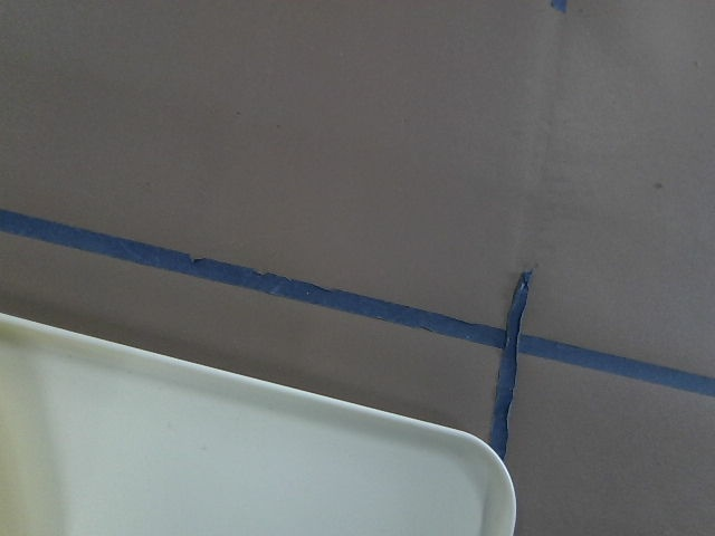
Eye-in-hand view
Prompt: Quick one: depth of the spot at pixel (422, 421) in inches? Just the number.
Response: 9.8

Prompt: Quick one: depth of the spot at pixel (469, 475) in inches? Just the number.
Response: 9.8

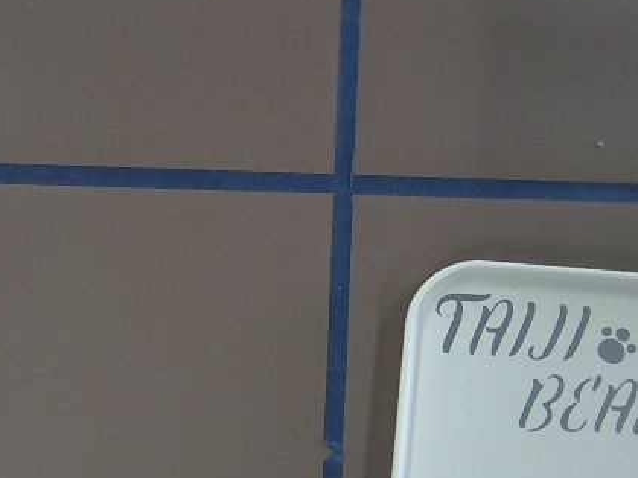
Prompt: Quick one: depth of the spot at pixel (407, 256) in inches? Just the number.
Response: 14.2

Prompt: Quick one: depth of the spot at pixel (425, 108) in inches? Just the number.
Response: 14.2

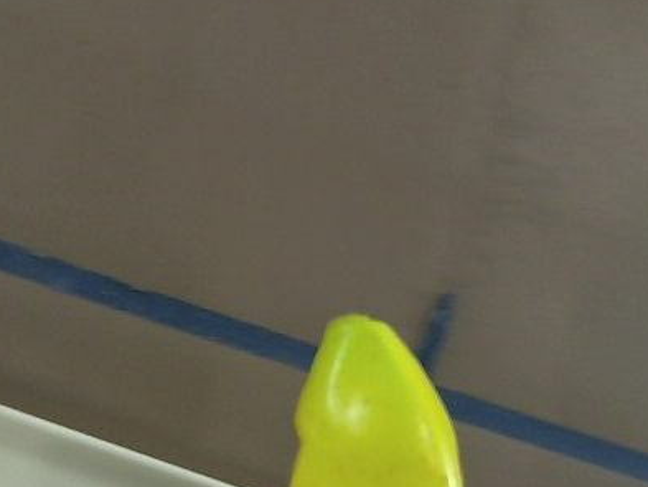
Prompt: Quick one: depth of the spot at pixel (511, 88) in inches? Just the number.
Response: 11.9

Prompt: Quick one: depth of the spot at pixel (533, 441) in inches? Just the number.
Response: 10.7

